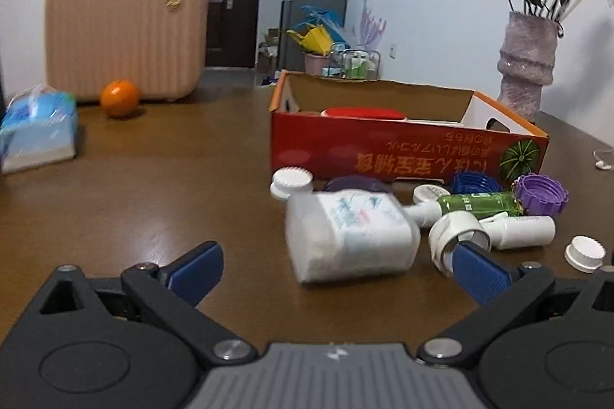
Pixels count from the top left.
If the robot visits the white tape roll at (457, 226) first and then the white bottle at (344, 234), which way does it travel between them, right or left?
left
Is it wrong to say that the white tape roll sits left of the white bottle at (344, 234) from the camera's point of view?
yes
